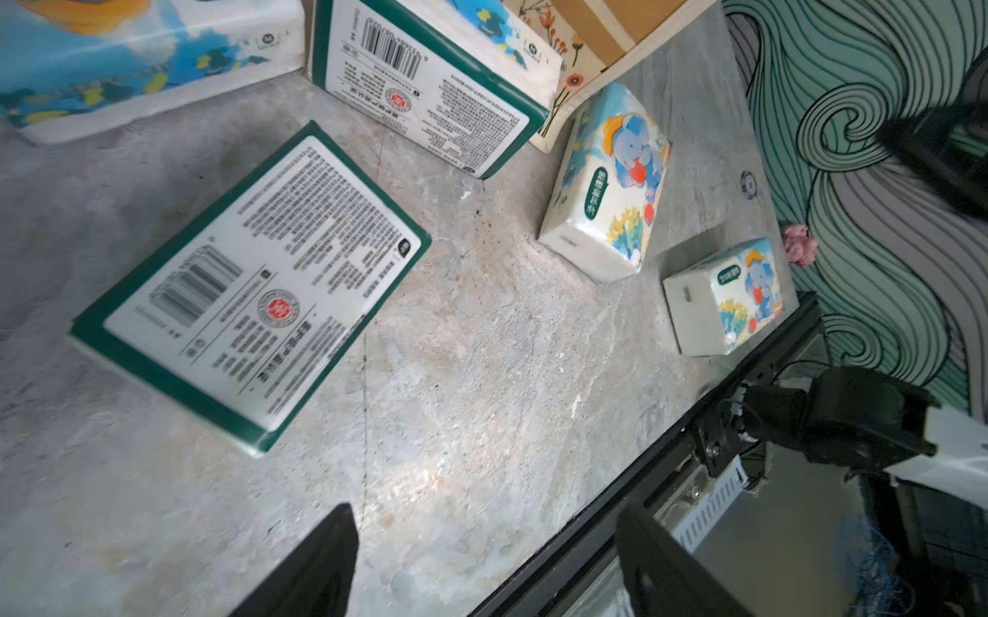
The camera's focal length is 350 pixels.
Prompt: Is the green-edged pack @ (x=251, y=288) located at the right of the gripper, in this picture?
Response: No

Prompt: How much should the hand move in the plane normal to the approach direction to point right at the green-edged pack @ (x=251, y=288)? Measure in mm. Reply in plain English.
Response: It's 111 millimeters left and 25 millimeters up.

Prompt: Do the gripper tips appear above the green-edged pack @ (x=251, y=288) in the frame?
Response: No.

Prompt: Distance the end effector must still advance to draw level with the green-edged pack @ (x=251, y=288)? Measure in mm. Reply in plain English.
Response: About 89 millimeters along the axis.

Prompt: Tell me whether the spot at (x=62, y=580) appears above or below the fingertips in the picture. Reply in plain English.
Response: In the picture, the spot at (x=62, y=580) is below the fingertips.

